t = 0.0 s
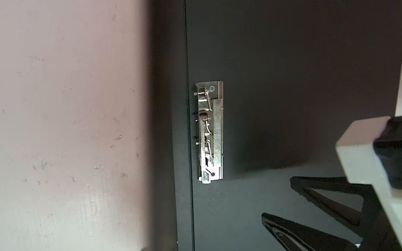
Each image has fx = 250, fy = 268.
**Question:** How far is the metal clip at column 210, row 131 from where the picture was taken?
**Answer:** 27.1 cm.

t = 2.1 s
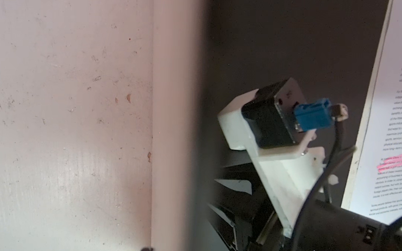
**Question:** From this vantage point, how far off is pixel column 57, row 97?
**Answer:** 21.2 cm.

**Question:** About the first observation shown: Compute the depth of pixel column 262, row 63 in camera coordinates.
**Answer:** 27.1 cm.

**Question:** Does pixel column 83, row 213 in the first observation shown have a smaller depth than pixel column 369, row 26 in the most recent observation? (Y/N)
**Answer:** Y.

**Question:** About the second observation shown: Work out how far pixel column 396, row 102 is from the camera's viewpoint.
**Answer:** 36.0 cm.

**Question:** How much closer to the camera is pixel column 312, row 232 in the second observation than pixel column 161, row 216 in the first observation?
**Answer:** 8.8 cm.

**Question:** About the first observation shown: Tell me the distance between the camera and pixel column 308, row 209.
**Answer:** 32.7 cm.

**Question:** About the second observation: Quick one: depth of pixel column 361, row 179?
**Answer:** 37.7 cm.

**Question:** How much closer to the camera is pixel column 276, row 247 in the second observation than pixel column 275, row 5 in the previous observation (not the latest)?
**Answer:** 7.4 cm.

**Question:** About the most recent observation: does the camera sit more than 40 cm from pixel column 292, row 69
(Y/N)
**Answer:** N.

